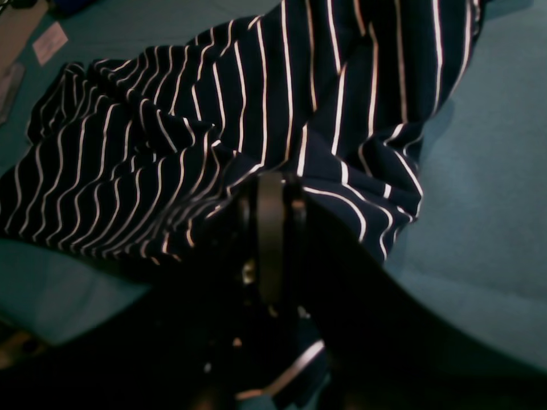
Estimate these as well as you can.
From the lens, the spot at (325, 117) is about 24.3 centimeters away.
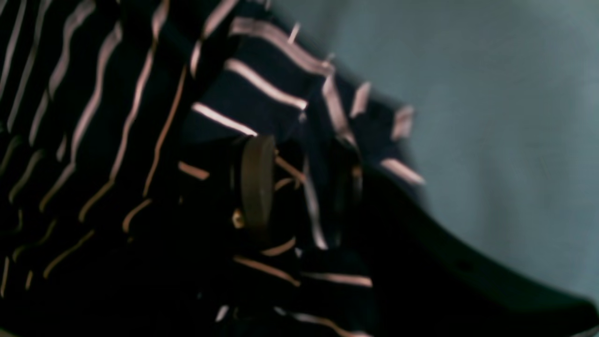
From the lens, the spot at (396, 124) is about 17.1 centimeters away.
